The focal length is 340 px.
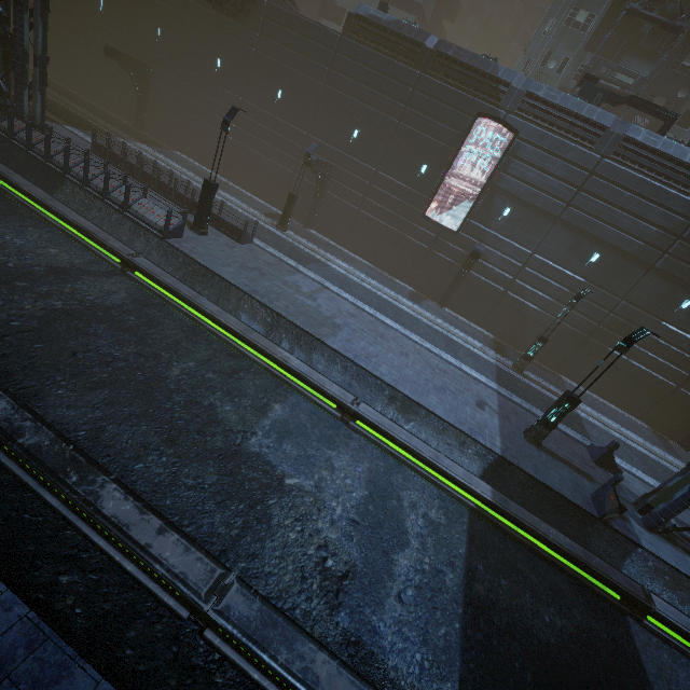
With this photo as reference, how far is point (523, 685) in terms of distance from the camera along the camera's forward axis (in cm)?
716

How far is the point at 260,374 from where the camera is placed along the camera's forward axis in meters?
11.7

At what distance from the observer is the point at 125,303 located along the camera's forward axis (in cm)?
1170

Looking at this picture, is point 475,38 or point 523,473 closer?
point 523,473

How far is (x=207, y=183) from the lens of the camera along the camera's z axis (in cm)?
1541

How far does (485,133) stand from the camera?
21312 mm

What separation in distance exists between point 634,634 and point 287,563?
10.1 meters

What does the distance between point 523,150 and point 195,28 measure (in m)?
25.4

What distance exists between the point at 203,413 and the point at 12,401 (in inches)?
149

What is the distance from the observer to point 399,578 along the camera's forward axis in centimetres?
790

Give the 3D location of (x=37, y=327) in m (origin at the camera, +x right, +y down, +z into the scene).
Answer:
(-8.28, -0.48, 9.28)

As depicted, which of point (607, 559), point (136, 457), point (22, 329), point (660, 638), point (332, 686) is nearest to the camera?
point (332, 686)

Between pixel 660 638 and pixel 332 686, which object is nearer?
pixel 332 686

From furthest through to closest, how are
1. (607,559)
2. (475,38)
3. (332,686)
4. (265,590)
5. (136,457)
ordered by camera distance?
1. (475,38)
2. (607,559)
3. (136,457)
4. (265,590)
5. (332,686)

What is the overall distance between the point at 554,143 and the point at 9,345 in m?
26.5

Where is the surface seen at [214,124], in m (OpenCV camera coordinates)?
(-10.48, -17.63, 27.59)

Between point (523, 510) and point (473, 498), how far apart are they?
149 cm

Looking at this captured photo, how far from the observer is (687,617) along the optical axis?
9.91m

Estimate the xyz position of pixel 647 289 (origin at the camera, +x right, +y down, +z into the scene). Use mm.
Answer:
(18380, -3375, 20969)

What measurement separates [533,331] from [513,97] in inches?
573

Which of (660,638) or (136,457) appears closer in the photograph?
(136,457)

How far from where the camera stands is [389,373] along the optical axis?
1338 cm

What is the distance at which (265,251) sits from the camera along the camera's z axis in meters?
18.6
